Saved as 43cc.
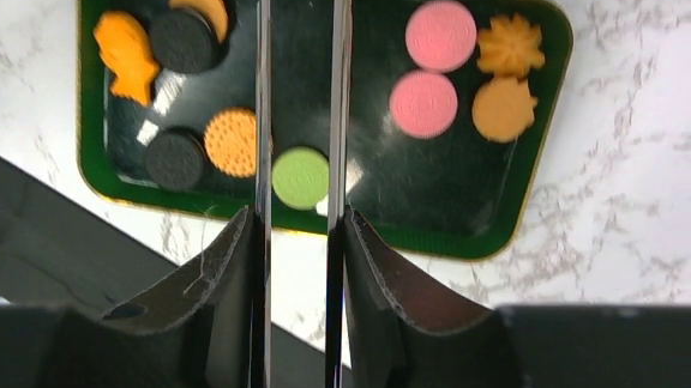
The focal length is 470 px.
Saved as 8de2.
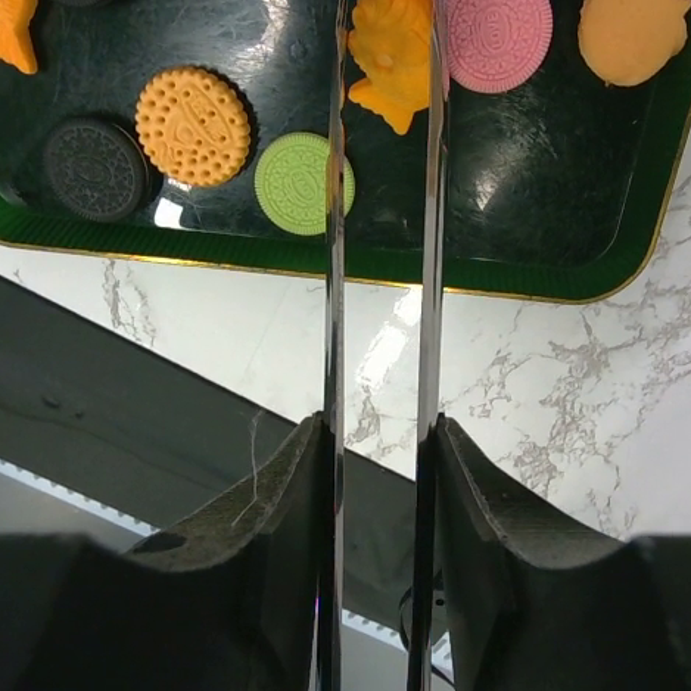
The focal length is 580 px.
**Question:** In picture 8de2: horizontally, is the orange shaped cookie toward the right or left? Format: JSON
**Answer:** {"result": "left"}

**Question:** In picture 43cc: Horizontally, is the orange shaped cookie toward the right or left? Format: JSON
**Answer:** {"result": "left"}

